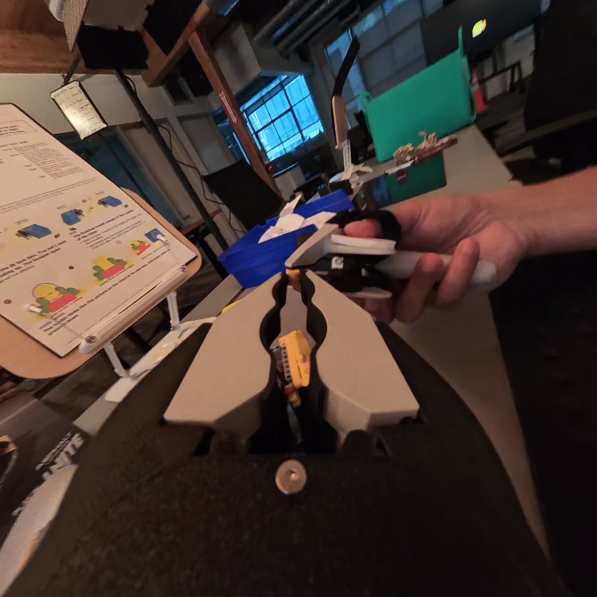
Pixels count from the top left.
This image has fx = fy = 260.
In the actual world, the surface at (569,401) is how far from the surface at (255,318)?
202mm
I want the depth gap: how far behind the surface at (569,401) is the surface at (402,111)?
946mm
does the surface at (455,335) sit closer to the lens than the surface at (512,470) does
No
If you stretched a string from the surface at (70,392) straight to the surface at (455,335), how long would it be?
3468mm
